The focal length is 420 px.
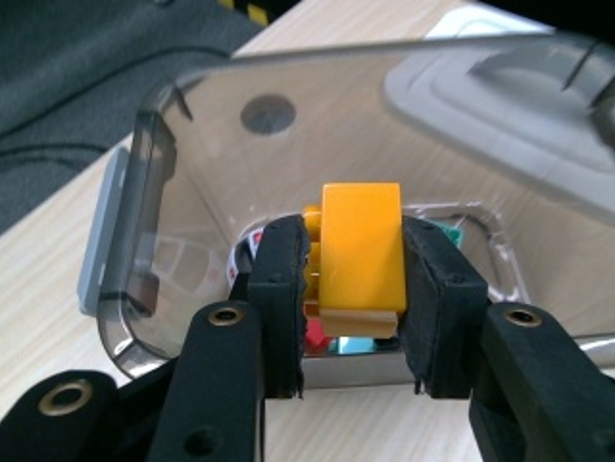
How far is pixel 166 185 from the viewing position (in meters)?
0.210

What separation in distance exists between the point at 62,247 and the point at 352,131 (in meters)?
0.237

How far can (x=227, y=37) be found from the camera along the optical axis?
1.474 m

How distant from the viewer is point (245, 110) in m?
0.234

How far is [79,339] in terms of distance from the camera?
28.3cm

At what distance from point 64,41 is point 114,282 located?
5.681ft

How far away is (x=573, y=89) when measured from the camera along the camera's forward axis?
21.8cm

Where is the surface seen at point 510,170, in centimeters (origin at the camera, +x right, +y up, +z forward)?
(15.4, 4.6, 31.4)

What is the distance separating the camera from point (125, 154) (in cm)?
21.5

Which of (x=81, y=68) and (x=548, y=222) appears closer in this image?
(x=548, y=222)

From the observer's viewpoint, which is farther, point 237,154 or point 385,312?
point 237,154

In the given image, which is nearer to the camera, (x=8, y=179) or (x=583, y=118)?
(x=583, y=118)

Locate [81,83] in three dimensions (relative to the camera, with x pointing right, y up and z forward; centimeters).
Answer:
(-75.1, 49.0, 139.0)

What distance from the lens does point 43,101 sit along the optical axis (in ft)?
4.449

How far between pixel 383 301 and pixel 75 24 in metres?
1.895

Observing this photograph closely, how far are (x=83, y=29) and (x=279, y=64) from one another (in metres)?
1.694

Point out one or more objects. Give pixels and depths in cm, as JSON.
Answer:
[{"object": "yellow toy block", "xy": [362, 253], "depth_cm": 9.9}]

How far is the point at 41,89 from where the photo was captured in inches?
54.57
